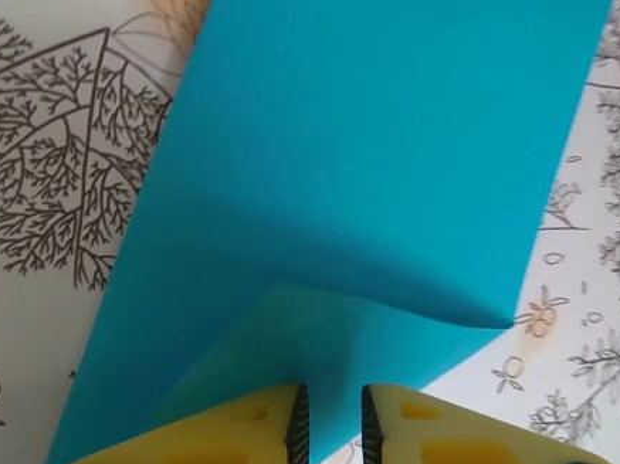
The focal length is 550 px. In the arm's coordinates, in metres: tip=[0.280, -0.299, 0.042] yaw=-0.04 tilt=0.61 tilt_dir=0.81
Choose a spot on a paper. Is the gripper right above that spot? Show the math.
Paper: at (392, 119)
Where the gripper would land: (286, 369)
Offset right in the picture ≈ 0.026 m
Offset up in the picture ≈ 0.053 m
Picture right, in the arm's axes = (cos(yaw), sin(yaw)) = (cos(-0.04), sin(-0.04)) = (0.999, -0.040)
Picture up, in the arm's axes = (-sin(yaw), cos(yaw)) = (0.040, 0.999)
Move = offset right × picture right + offset up × picture up = 0.026 × (0.999, -0.040) + 0.053 × (0.040, 0.999) = (0.028, 0.052) m
New position = tip + move = (0.280, -0.299) + (0.028, 0.052) = (0.308, -0.247) m
Distance to move = √(0.028² + 0.052²) = 0.059 m
Lined up (within 0.02 m)? 0.059 ≥ 0.02, so no
